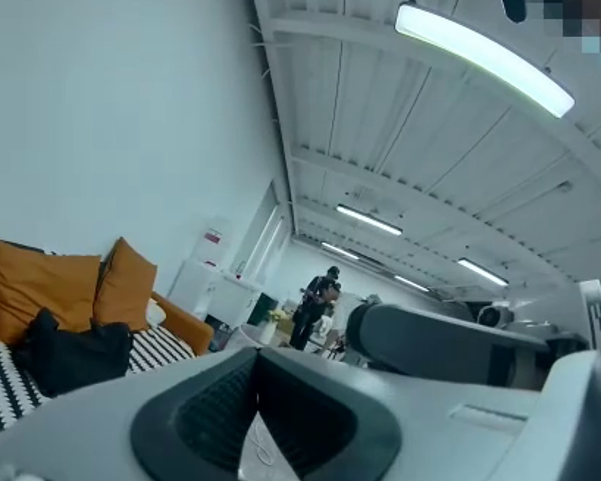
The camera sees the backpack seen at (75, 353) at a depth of 456 millimeters.
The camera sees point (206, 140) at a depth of 1553 millimeters.
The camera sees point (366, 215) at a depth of 3807 millimeters.
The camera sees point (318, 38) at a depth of 1497 millimeters.
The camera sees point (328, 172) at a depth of 3579 millimeters.
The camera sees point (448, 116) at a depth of 1777 millimeters.
